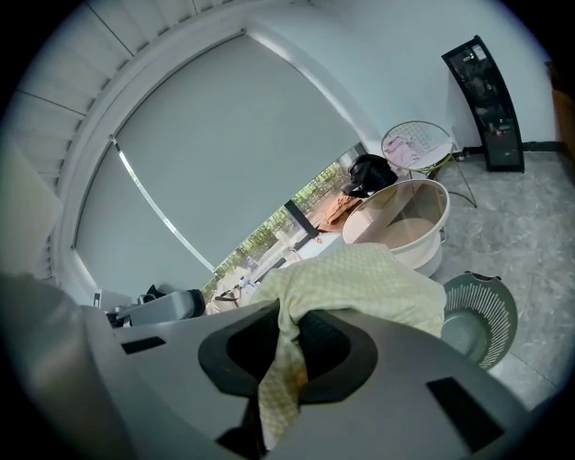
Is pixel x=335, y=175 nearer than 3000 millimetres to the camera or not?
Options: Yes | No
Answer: Yes
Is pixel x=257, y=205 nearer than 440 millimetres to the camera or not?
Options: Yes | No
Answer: No
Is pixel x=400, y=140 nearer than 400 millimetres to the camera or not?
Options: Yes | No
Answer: No
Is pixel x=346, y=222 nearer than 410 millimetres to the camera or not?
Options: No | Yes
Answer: No
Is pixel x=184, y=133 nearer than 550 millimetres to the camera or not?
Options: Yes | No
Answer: No
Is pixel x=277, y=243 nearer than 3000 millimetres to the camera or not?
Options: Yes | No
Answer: Yes
